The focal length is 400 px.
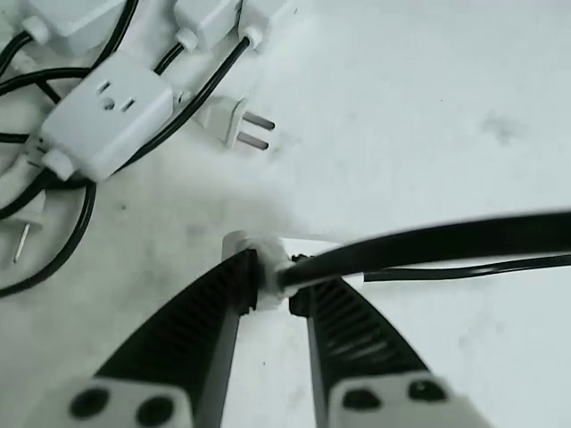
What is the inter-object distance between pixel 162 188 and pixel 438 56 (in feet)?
0.62

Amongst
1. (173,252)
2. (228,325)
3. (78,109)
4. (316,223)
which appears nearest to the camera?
(228,325)

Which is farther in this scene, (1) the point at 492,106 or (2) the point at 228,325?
(1) the point at 492,106

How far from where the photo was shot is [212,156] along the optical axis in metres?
0.20

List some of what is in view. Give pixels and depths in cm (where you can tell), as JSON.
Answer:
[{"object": "outlet socket", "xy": [105, 111], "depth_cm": 16.1}, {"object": "white plug", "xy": [242, 247]}]

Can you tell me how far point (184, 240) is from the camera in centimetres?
18.9

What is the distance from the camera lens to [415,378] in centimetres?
8.0

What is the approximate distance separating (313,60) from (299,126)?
43 millimetres

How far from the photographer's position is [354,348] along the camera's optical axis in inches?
3.66

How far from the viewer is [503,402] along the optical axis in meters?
0.21

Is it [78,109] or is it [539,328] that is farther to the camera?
[539,328]

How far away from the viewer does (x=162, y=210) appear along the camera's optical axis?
189 millimetres

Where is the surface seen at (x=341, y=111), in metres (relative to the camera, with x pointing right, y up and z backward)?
(0.034, 0.055, -0.228)

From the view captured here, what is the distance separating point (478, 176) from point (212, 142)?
15.7 centimetres

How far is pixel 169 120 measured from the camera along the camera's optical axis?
193 millimetres

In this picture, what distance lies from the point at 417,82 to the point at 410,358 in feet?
0.65

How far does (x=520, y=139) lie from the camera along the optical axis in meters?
0.26

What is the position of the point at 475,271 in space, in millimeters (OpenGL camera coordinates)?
(104, -34, -219)
